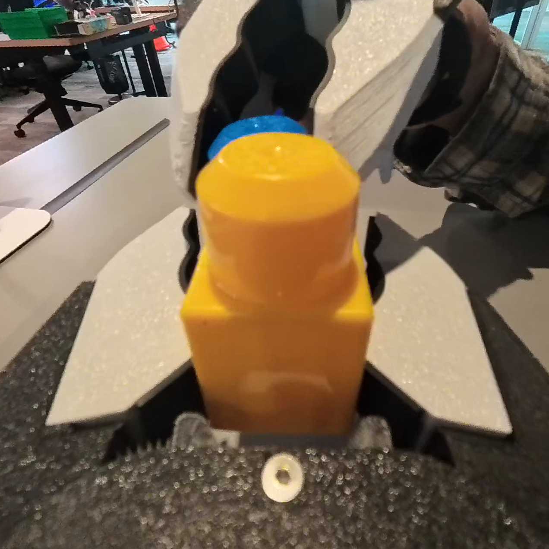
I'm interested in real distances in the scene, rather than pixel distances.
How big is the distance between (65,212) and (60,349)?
15.18 inches

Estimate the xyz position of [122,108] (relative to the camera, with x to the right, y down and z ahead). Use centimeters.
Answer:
(-30.9, -34.2, 68.7)

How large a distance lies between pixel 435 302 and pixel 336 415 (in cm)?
3.6

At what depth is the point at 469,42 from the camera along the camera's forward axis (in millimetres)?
147

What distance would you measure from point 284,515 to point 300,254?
0.114 feet

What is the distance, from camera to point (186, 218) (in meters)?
0.114

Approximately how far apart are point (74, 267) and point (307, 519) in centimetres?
33.5

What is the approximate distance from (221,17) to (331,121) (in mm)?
59

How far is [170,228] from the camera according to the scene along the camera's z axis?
111mm

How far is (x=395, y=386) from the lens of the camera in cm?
6.8

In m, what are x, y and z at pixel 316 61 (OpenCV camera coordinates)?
(0.017, -0.089, 0.135)

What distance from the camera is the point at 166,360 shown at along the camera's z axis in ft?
0.239

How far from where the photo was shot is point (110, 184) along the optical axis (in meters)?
0.441

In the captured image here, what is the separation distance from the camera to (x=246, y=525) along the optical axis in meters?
0.049

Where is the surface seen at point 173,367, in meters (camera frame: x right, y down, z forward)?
(-0.020, 0.018, 0.072)

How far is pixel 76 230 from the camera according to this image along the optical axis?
1.211ft

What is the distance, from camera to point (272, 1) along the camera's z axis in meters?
0.101

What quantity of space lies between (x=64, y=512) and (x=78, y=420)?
0.053 ft
